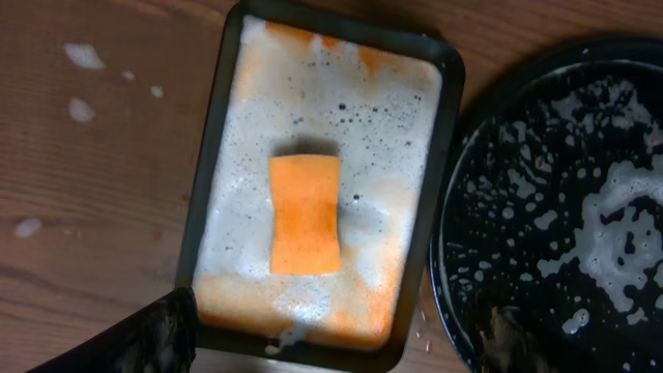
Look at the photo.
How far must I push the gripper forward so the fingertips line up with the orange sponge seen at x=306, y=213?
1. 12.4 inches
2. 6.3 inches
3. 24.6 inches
2.
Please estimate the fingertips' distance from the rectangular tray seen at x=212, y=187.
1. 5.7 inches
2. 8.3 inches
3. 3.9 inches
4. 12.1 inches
2.
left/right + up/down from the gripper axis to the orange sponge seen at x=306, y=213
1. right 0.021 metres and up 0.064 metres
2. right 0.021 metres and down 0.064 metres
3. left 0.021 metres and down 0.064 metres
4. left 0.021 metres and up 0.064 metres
3.
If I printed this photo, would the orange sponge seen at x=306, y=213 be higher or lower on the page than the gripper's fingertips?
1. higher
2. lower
1.
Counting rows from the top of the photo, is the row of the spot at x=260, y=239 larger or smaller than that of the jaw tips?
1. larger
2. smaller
2.
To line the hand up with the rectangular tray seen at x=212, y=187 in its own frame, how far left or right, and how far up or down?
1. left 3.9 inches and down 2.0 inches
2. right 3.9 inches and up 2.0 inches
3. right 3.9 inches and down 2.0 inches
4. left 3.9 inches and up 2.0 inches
1.
